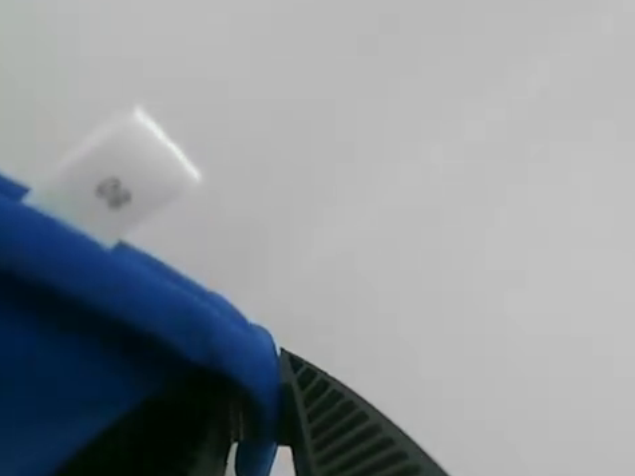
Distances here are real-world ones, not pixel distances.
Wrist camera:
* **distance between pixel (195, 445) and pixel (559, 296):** 57.4 centimetres
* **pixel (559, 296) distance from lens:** 60.9 centimetres
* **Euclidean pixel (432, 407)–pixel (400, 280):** 14.2 centimetres
